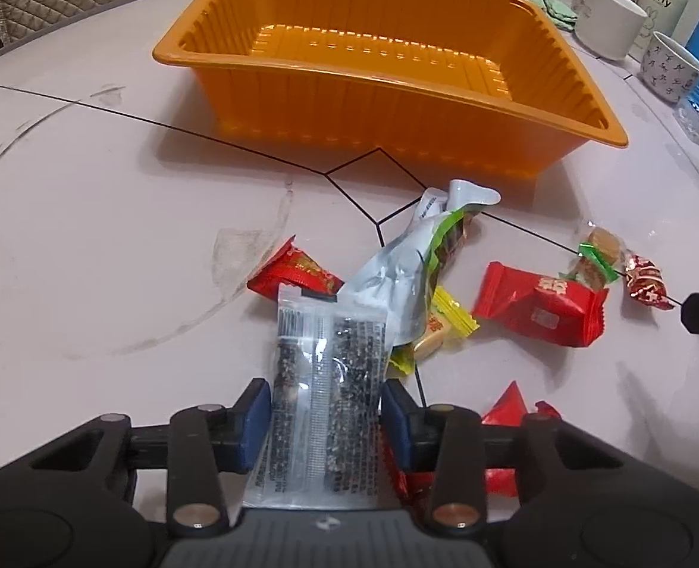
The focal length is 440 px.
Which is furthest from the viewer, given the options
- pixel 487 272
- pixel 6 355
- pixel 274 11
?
pixel 274 11

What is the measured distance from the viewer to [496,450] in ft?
0.308

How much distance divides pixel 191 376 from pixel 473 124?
0.199 metres

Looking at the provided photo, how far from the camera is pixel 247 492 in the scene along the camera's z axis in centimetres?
14.8

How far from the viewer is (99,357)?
6.89 inches

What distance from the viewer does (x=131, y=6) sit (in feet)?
1.168

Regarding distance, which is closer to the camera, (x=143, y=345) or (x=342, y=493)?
(x=342, y=493)

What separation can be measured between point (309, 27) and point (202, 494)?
1.267 feet

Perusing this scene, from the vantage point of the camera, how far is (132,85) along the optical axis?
279mm

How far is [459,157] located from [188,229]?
0.559 ft

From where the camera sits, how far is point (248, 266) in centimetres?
21.2

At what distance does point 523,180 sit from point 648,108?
297 millimetres

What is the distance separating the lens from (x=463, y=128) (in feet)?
0.790

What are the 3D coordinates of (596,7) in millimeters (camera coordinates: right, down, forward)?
(313, -340, 407)

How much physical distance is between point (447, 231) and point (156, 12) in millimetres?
374

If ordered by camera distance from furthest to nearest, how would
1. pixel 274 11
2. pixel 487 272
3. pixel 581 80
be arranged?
1. pixel 274 11
2. pixel 581 80
3. pixel 487 272

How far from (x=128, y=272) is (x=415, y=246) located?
137 mm

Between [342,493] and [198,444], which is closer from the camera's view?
[198,444]

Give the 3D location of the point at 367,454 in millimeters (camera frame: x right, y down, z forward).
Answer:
(7, 59, 146)

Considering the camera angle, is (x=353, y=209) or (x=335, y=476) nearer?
(x=335, y=476)

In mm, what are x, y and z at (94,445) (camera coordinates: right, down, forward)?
(-55, 36, 81)

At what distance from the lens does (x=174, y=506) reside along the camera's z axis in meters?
0.060

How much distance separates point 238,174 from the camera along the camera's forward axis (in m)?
0.243
